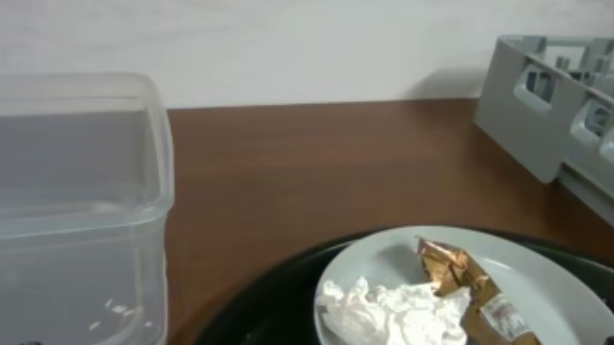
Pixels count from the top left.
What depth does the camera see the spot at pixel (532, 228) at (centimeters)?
roughly 47.0 centimeters
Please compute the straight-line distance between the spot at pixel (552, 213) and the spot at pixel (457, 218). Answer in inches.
roughly 3.7 inches
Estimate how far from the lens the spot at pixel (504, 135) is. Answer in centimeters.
roughly 61.2 centimeters
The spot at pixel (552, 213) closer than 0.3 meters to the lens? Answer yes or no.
no
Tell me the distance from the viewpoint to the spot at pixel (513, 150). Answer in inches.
roughly 23.5 inches
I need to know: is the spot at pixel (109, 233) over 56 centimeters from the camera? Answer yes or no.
no
